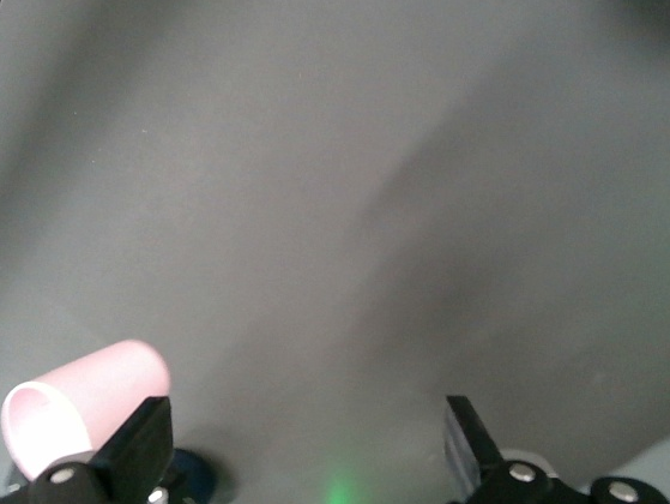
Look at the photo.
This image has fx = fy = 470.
farthest of pixel 529,471 and pixel 228,323	pixel 228,323
farthest of pixel 116,247 and pixel 480,78	pixel 116,247
farthest of pixel 142,180 and pixel 456,81	pixel 142,180
pixel 387,270 camera distance (inches)	27.7
pixel 480,78 ↔ pixel 116,247 distance (inches)	23.7
